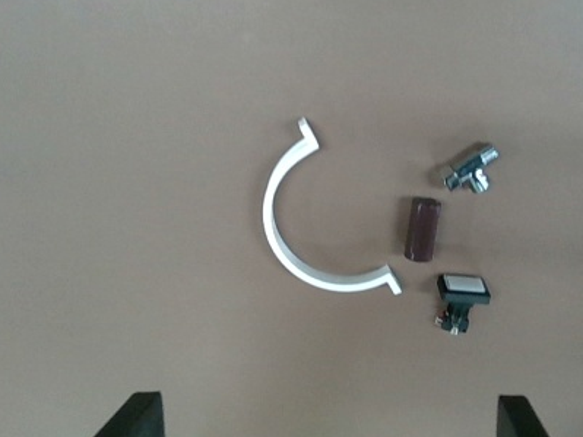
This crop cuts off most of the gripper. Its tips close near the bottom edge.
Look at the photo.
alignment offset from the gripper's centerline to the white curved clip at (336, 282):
2.0 centimeters to the left; 4.6 centimeters down
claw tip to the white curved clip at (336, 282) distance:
41.5 centimeters
